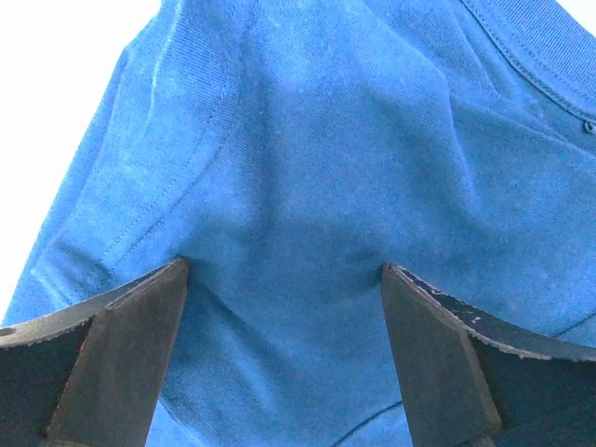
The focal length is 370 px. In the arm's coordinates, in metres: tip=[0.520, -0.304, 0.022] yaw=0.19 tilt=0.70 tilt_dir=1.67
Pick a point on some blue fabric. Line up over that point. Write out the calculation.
Blue fabric: pixel (294, 146)
Spot straight below the gripper: (282, 269)
Gap right in the picture ≈ 0.004 m
Gap up in the picture ≈ 0.049 m
Picture right, in the arm's axes = (cos(yaw), sin(yaw)) = (cos(0.19), sin(0.19)) = (0.982, 0.189)
Picture up, in the arm's axes = (-sin(yaw), cos(yaw)) = (-0.189, 0.982)
Move = gap right × picture right + gap up × picture up = 0.004 × (0.982, 0.189) + 0.049 × (-0.189, 0.982) = (-0.005, 0.049) m
New position = tip + move = (0.520, -0.304) + (-0.005, 0.049) = (0.515, -0.255) m
Distance to move = √((-0.005)² + 0.049²) = 0.049 m
Lined up already (within 0.02 m)? 0.049 ≥ 0.02, so no
